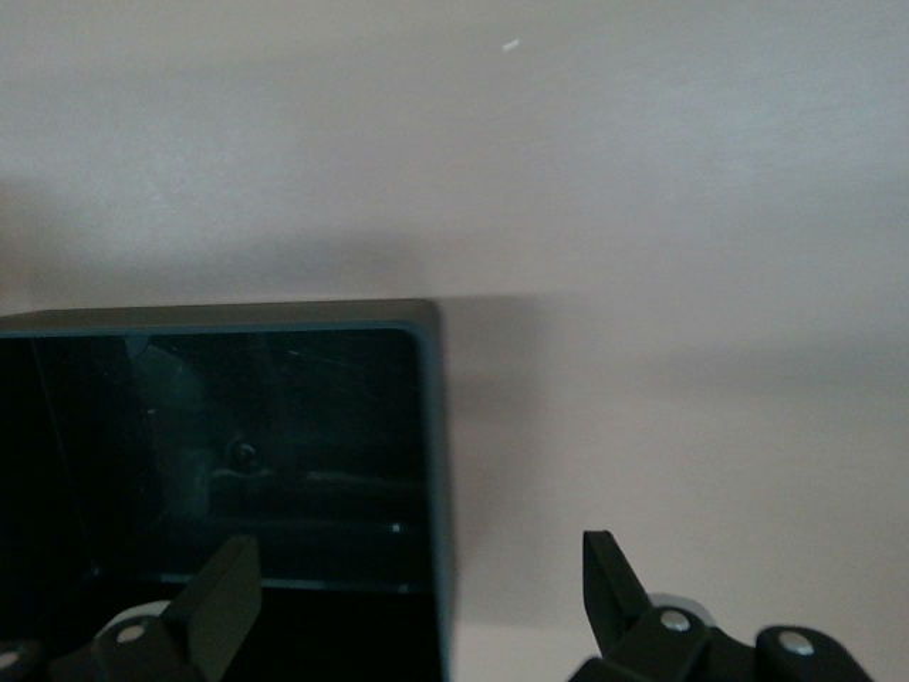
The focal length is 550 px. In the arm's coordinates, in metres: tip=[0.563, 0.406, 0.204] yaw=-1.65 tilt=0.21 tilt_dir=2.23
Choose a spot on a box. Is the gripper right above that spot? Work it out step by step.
Box: pixel (165, 432)
Spot straight below the gripper: (486, 356)
Offset right in the picture ≈ -0.227 m
Offset up in the picture ≈ -0.059 m
Picture right, in the arm's axes = (cos(yaw), sin(yaw)) = (cos(-1.65), sin(-1.65)) = (-0.079, -0.997)
Picture up, in the arm's axes = (-sin(yaw), cos(yaw)) = (0.997, -0.079)
Move = offset right × picture right + offset up × picture up = -0.227 × (-0.079, -0.997) + (-0.059) × (0.997, -0.079) = (-0.041, 0.231) m
Target = tip + move = (0.563, 0.406) + (-0.041, 0.231) = (0.522, 0.637) m
Distance to move = √((-0.041)² + 0.231²) = 0.235 m
Lined up (within 0.02 m)? 0.235 ≥ 0.02, so no
